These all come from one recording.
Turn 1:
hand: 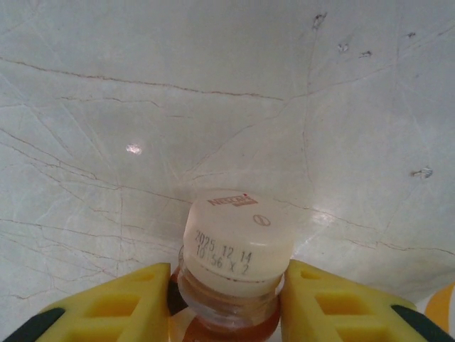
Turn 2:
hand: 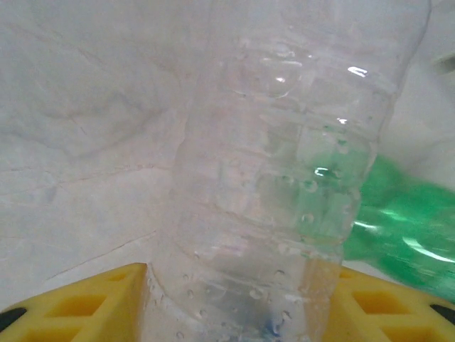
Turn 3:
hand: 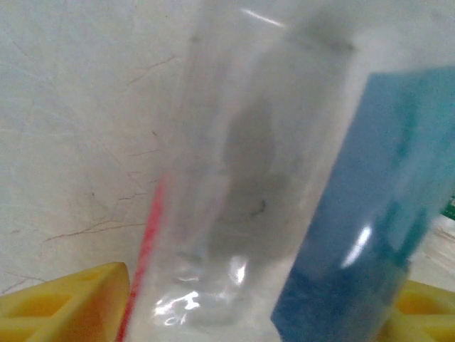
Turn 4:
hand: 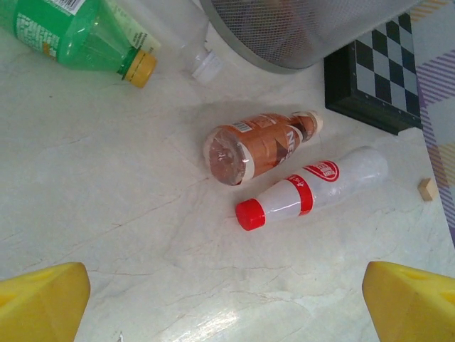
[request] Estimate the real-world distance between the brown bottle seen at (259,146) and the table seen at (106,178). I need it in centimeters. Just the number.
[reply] 13.6
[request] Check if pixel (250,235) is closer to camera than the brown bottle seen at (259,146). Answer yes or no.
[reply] No
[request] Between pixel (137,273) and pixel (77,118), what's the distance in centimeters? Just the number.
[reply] 14.2
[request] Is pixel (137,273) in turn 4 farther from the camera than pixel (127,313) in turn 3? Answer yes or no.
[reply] Yes
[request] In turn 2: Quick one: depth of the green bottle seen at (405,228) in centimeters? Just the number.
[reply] 13.5
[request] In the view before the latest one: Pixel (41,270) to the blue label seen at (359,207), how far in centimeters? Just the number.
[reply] 11.6
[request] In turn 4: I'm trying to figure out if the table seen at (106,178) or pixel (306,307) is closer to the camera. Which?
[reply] table seen at (106,178)
